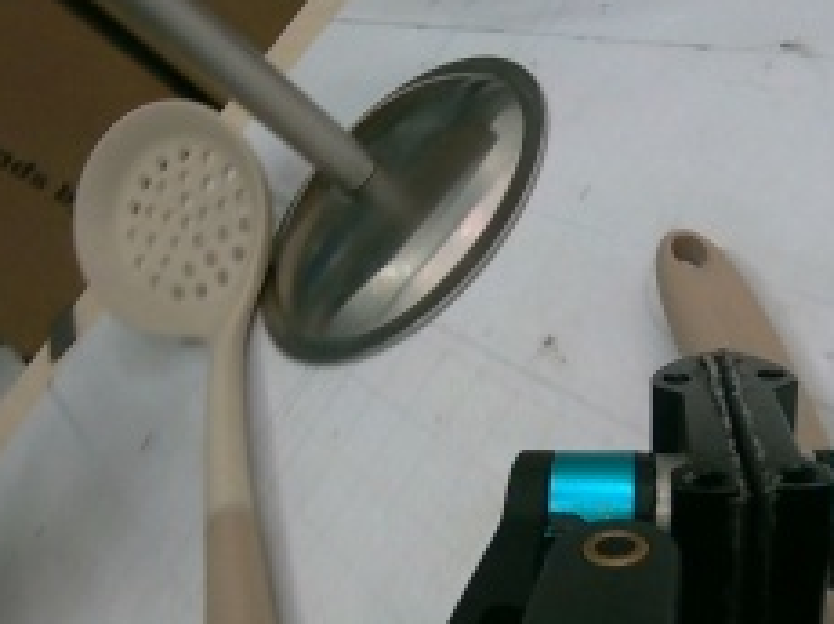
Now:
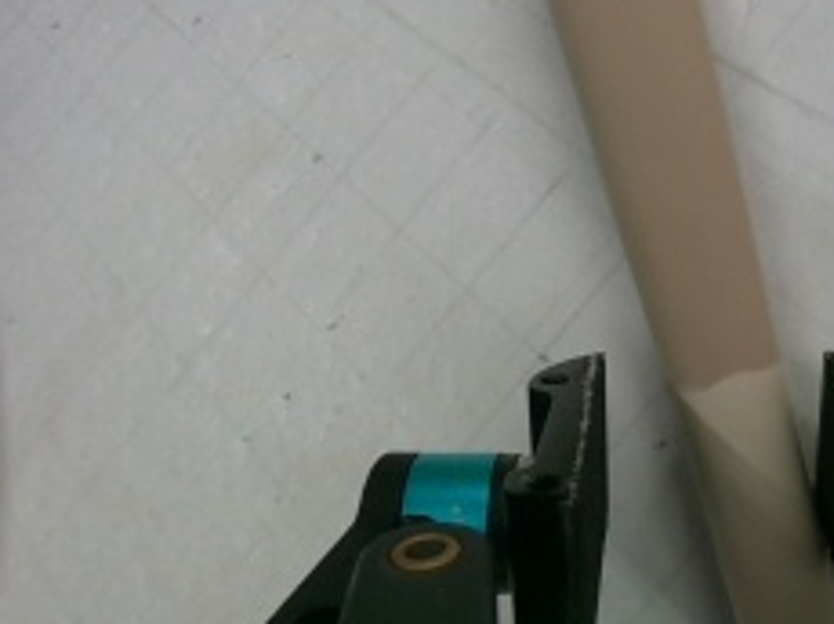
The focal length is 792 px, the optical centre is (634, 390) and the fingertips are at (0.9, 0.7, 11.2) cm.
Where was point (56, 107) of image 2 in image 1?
[340, 491]
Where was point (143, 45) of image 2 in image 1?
[399, 440]
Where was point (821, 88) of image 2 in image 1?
out of view
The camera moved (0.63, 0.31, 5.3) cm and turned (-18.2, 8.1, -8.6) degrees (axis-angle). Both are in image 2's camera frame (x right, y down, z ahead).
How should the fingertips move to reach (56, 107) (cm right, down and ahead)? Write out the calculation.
Same point in image 1: (340, 491)
Lens distortion: small
Without the rotation = (340, 491) rotated by (18.2, -8.1, 8.6) degrees = (203, 177)
Parallax in x = 203 − 56 = 147 px
Pixels from centre = 203 − 634 = -431 px
Depth = (focal length × move right − pixels from centre × move ahead) ÷ parallax = (792 × 0.63 − (-431) × 5.3) ÷ 147 = (498.96 − (-2284.3)) ÷ 147 = 2783.26 ÷ 147 = 18.9 cm
Right of the camera ≈ -14.0 cm
Down from the camera ≈ -6.8 cm
From the fingertips = (right, down, depth) − fingertips = (-14.0, -6.8, 18.9) − (0.9, 0.7, 11.2) = (-14.9, -7.5, 7.7) cm
If I closed now, would that point be between the fingertips? no
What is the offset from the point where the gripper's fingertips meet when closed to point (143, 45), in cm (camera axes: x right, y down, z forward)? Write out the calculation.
Same point in image 1: (399, 440)
Lens distortion: small
Without the rotation = (399, 440) rotated by (18.2, -8.1, 8.6) degrees = (273, 131)
Parallax in x = 273 − 143 = 130 px
Pixels from centre = 273 − 634 = -361 px
Depth = (focal length × move right − pixels from centre × move ahead) ÷ parallax = (792 × 0.63 − (-361) × 5.3) ÷ 130 = (498.96 − (-1913.3)) ÷ 130 = 2412.26 ÷ 130 = 18.6 cm
Right of the camera ≈ -11.7 cm
Down from the camera ≈ -8.2 cm
From the fingertips = (right, down, depth) − fingertips = (-11.7, -8.2, 18.6) − (0.9, 0.7, 11.2) = (-12.6, -8.9, 7.4) cm
If I closed now, would that point be between the fingertips? no
